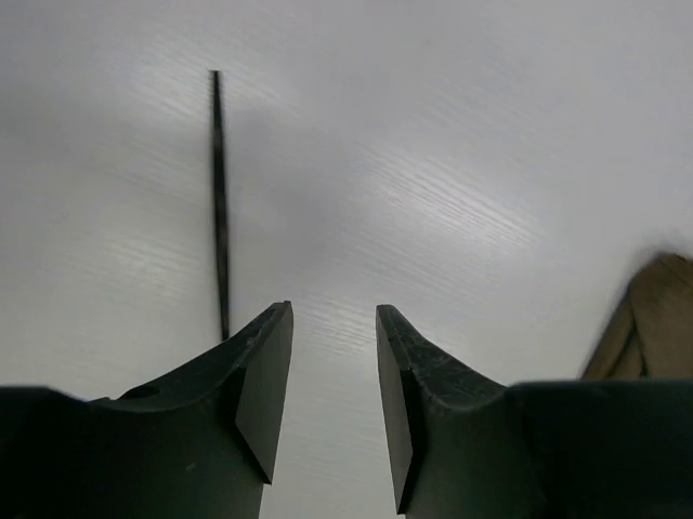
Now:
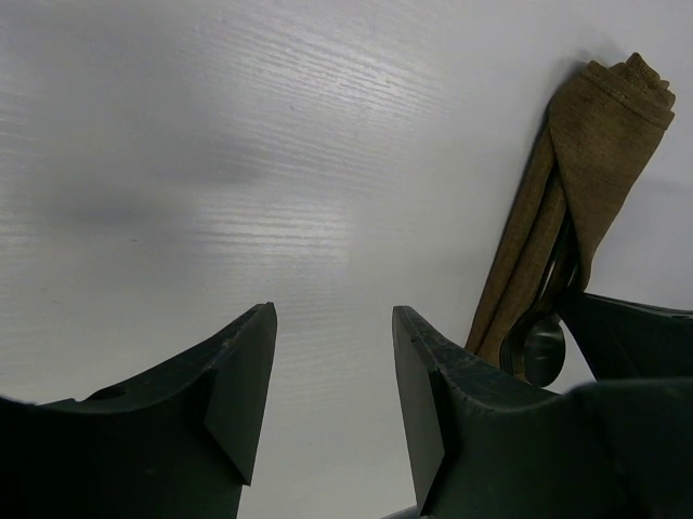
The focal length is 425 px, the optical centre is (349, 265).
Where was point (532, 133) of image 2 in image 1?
[619, 297]
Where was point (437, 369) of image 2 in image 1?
on the gripper
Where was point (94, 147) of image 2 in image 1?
[325, 242]
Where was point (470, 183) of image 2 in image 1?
[561, 323]
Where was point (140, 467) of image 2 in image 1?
on the gripper
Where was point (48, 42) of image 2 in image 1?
[326, 185]
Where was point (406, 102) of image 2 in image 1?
[521, 254]
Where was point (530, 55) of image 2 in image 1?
[622, 239]
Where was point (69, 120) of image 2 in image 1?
[318, 225]
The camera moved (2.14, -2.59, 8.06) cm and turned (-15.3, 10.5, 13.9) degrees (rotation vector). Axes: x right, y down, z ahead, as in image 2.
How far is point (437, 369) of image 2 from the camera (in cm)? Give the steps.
Match in image 1: it moves with the camera, so can't triangulate
Estimated depth: about 8.7 cm
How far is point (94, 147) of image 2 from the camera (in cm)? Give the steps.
Match in image 1: (325, 242)
Lens distortion: small
Without the rotation = (325, 242) rotated by (15.3, -10.5, -13.9) degrees = (222, 139)
Parallax in x = 222 - 94 = 128 px
Pixels from centre = 222 - 349 = -127 px
Depth = (focal length * move right - pixels from centre * move ahead) / parallax = (425 * 2.14 - (-127) * 8.06) / 128 = (909.5 - (-1023.62)) / 128 = 1933.12 / 128 = 15.1 cm
